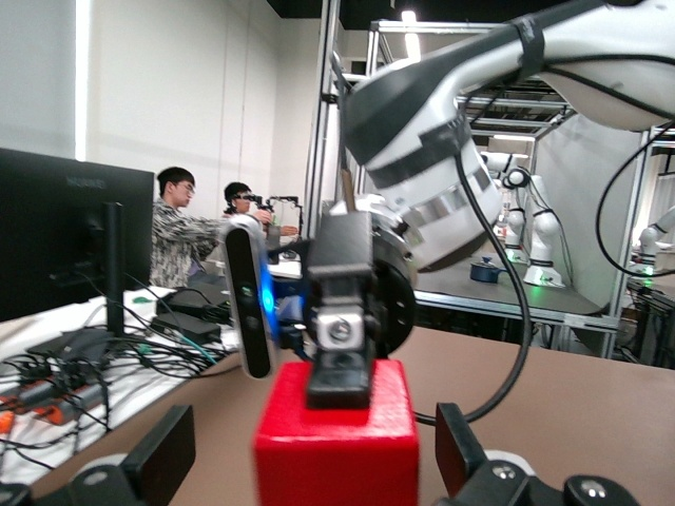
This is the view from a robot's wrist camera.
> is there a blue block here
no
> Quick one: the point at (629,56) nearer the lens than the point at (338,391)?
no
> depth from camera for the point at (404,452)
[m] No need to be exact. Answer in a sentence.
Relative to the camera, the point at (404,452) sits at a depth of 0.15 meters.
> Quick one: the point at (111,443) nearer the lens than the monitor?
yes
